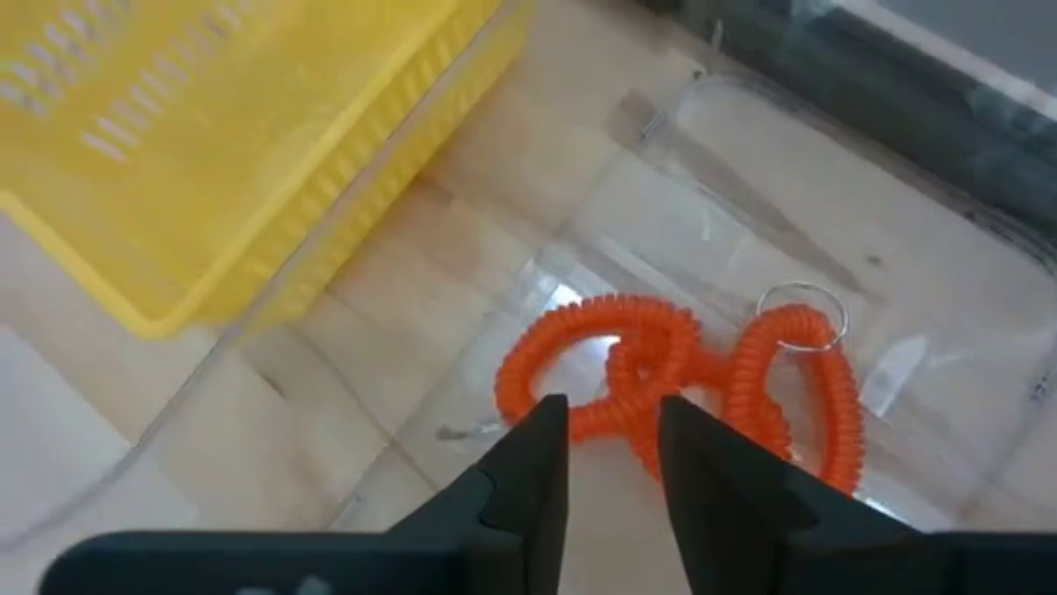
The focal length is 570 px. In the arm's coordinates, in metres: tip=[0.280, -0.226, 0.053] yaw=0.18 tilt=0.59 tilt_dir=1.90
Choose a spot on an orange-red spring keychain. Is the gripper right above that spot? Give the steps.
Orange-red spring keychain: at (660, 360)
Where the gripper would land: (618, 423)
Error right in the image ≈ 0.012 m
Error up in the image ≈ 0.018 m
Image right, in the arm's axes = (cos(yaw), sin(yaw)) = (cos(0.18), sin(0.18)) = (0.984, 0.179)
Image up, in the arm's axes = (-sin(yaw), cos(yaw)) = (-0.179, 0.984)
Move = error right × image right + error up × image up = 0.012 × (0.984, 0.179) + 0.018 × (-0.179, 0.984) = (0.009, 0.020) m
Goal = tip + move = (0.280, -0.226) + (0.009, 0.020) = (0.289, -0.206) m
Length of the move = √(0.009² + 0.020²) = 0.022 m
Lined up (within 0.02 m)? 0.022 ≥ 0.02, so no
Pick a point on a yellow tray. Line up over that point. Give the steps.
Yellow tray: at (199, 114)
Where the gripper would land: (618, 423)
Error right in the image ≈ -0.151 m
Error up in the image ≈ 0.112 m
Image right, in the arm's axes = (cos(yaw), sin(yaw)) = (cos(0.18), sin(0.18)) = (0.984, 0.179)
Image up, in the arm's axes = (-sin(yaw), cos(yaw)) = (-0.179, 0.984)
Move = error right × image right + error up × image up = -0.151 × (0.984, 0.179) + 0.112 × (-0.179, 0.984) = (-0.169, 0.083) m
Goal = tip + move = (0.280, -0.226) + (-0.169, 0.083) = (0.111, -0.143) m
Length of the move = √((-0.169)² + 0.083²) = 0.188 m
Lined up to begin with (within 0.02 m)? 0.188 ≥ 0.02, so no
